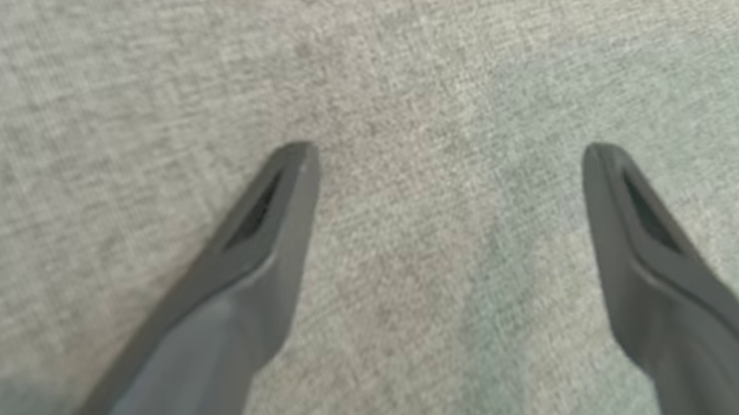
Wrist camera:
does the spot at pixel (88, 250) exceed 11 centimeters in distance from the camera
Answer yes or no.
No
Work out how far the spot at pixel (99, 325) is from the camera's viewpoint. Use cm. Leave out the unit.
7.6
The spot at pixel (466, 235) closer than 7 centimeters to the lens? Answer yes or no.
No
Looking at this photo, would you say the spot at pixel (230, 367) is nearer to the camera than the spot at pixel (553, 221)? Answer yes or no.
Yes
